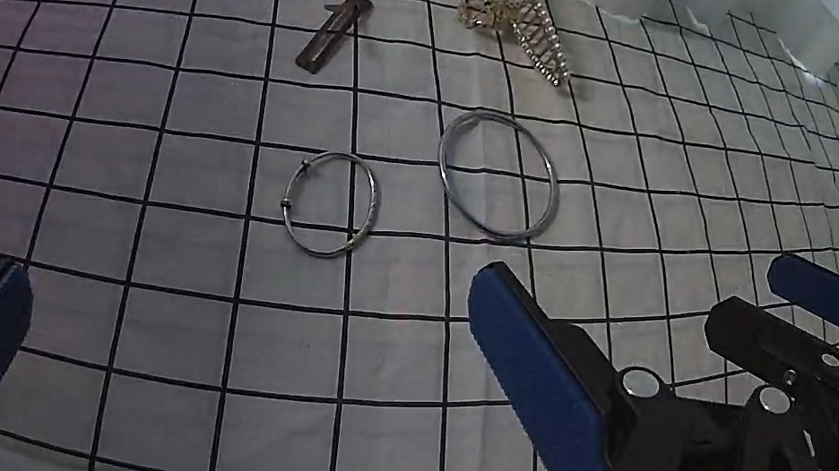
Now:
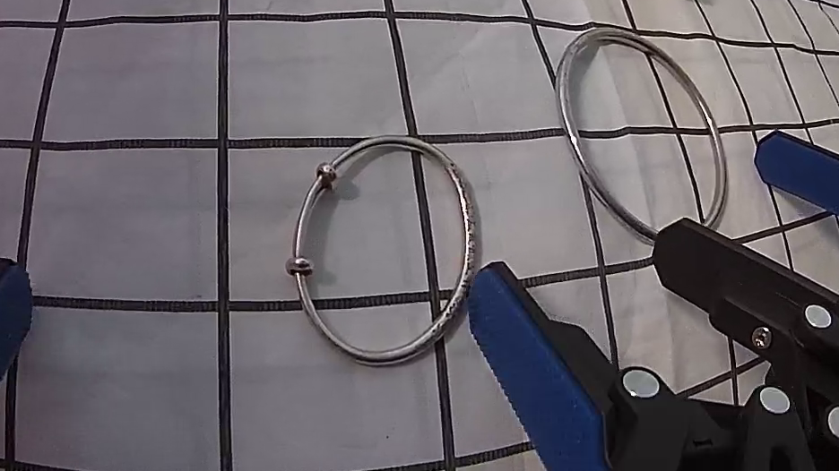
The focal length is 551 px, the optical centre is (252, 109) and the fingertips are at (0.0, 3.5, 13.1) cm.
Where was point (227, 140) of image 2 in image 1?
[260, 142]
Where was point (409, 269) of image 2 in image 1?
[340, 215]
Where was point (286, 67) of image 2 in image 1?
[295, 110]
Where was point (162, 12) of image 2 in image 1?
[233, 71]
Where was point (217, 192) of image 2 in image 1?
[251, 165]
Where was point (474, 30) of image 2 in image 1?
[402, 104]
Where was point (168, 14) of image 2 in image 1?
[236, 73]
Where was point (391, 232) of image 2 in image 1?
[334, 197]
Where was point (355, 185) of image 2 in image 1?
[319, 172]
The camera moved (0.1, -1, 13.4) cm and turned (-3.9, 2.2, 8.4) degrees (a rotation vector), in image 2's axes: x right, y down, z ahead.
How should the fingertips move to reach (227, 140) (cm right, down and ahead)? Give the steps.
Match in image 1: (260, 142)
Lens distortion: small
Corrected for the turn = (260, 142) rotated by (3.9, -2.2, -8.4) degrees = (241, 105)
Parallax in y = 105 - 140 = -35 px
Pixels from centre = 105 - 109 = -4 px
Depth = (focal length × move down - pixels from centre × move ahead) / parallax = (551 × (-1) - (-4) × 13.4) / (-35) = (-551 - (-53.6)) / (-35) = -497.4 / (-35) = 14.2 cm
Right of the camera = (x - centre x) × depth / focal length = (227 - 252) × 14.2 / 551 = -0.6 cm
Down from the camera = (y - centre y) × depth / focal length = (140 - 109) × 14.2 / 551 = 0.8 cm
Offset = (right, down, depth) - fingertips = (-0.6, 0.8, 14.2) - (0.0, 3.5, 13.1) = (-0.6, -2.7, 1.1) cm
Would closing now pinch that exact spot? no
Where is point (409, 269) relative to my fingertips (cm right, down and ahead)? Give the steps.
Match in image 1: (340, 215)
Lens distortion: small
Corrected for the turn = (340, 215) rotated by (3.9, -2.2, -8.4) degrees = (329, 164)
Parallax in y = 164 - 269 = -105 px
Pixels from centre = 164 - 109 = 55 px
Depth = (focal length × move down - pixels from centre × move ahead) / parallax = (551 × (-1) - 55 × 13.4) / (-105) = (-551 - 737) / (-105) = -1288 / (-105) = 12.3 cm
Right of the camera ≈ 3.7 cm
Down from the camera ≈ 3.8 cm
Offset = (right, down, depth) - fingertips = (3.7, 3.8, 12.3) - (0.0, 3.5, 13.1) = (3.7, 0.3, -0.8) cm
Would closing now pinch that exact spot? maybe
